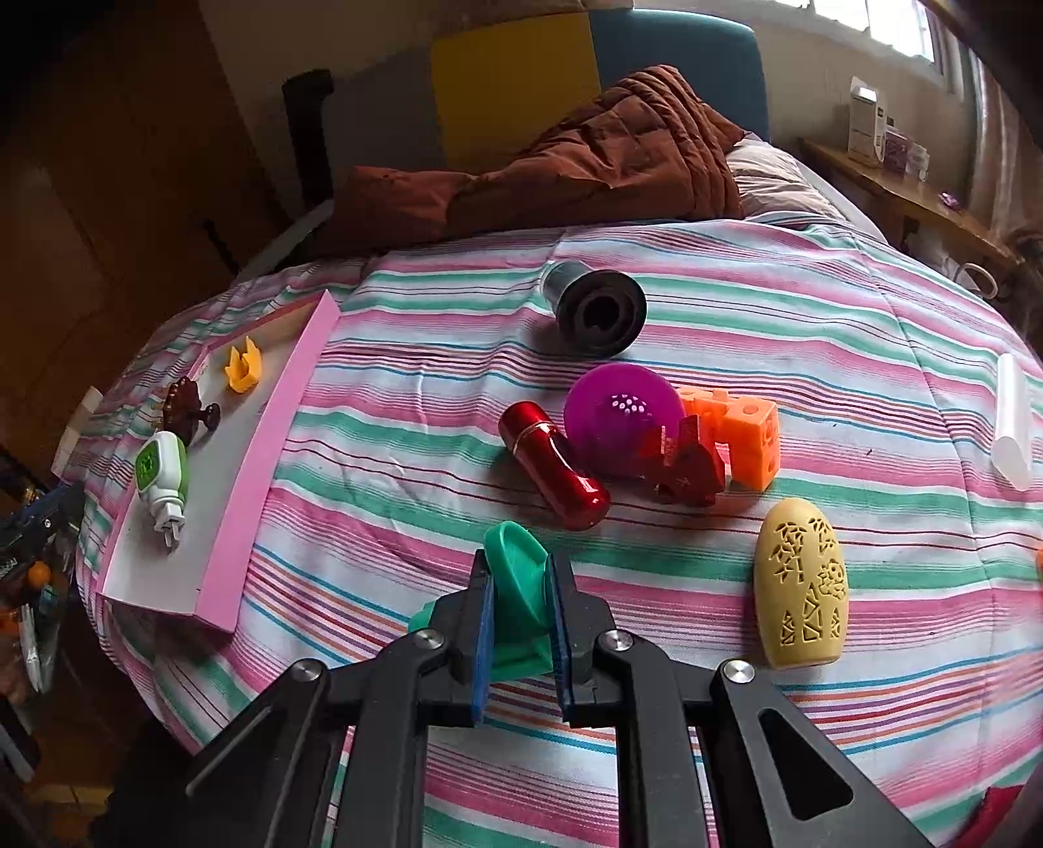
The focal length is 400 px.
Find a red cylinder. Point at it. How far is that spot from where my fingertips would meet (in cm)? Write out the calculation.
Where the fingertips would meet: at (522, 566), depth: about 12.9 cm
Red cylinder: at (577, 499), depth: about 16.7 cm
Forward = object depth - fingertip depth = 16.7 - 12.9 = 3.8 cm
Right of the fingertips: about 2.4 cm
Down from the fingertips: about -1.8 cm
Straight-line distance = sqrt(forward^2 + right^2 + down^2) = sqrt(3.8^2 + 2.4^2 + (-1.8)^2) = 4.8 cm
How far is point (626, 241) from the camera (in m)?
0.308
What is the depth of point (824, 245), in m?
0.282
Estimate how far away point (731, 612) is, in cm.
14.0
